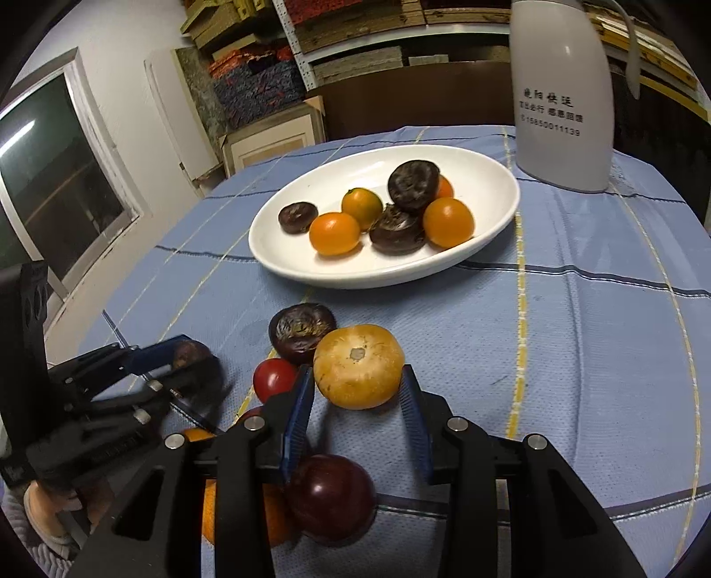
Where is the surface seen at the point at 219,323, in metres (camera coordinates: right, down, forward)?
(-0.122, 0.018, 0.220)

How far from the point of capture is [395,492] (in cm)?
10.4

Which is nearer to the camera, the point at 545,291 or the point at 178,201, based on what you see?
the point at 545,291

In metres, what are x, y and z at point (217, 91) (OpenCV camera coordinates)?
(-0.787, -1.185, 1.038)

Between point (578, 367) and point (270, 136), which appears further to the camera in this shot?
point (270, 136)

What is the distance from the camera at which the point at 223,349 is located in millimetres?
197

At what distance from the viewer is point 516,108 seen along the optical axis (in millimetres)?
226

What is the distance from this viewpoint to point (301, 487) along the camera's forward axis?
0.281 feet

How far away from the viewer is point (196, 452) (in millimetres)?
63

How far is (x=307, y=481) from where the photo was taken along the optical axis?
87 mm

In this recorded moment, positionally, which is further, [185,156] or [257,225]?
[185,156]

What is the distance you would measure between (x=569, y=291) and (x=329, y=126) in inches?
45.56

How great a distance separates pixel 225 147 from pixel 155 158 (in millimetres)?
396

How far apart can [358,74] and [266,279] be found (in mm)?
1101

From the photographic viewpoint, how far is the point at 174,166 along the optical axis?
1.024 m

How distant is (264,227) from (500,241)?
0.219m

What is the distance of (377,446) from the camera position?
0.403 ft

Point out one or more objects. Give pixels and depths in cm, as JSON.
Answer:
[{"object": "yellow-tan round fruit", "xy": [359, 366], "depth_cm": 11.2}]
